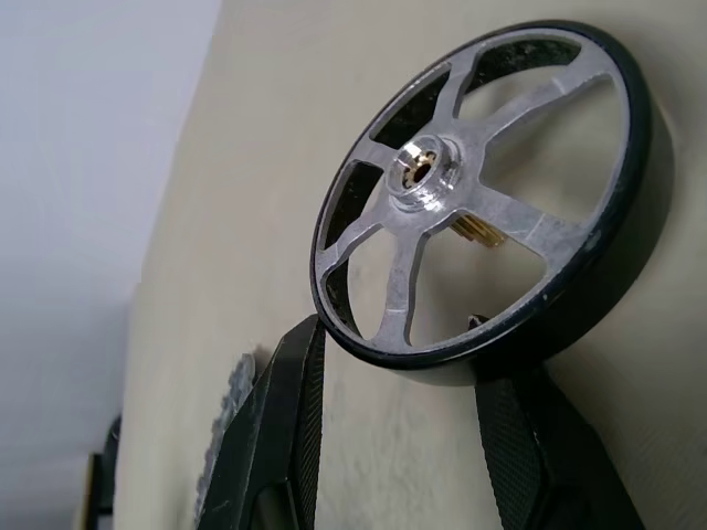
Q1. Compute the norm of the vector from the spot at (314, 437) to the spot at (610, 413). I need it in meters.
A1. 0.055 m

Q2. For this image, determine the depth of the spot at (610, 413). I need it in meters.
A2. 0.080 m

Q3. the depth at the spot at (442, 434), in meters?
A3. 0.116 m

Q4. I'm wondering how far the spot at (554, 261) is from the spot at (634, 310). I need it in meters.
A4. 0.030 m

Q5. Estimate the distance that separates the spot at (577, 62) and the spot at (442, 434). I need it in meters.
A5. 0.092 m

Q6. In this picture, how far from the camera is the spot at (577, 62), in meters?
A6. 0.075 m

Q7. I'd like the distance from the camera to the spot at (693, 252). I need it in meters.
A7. 0.075 m

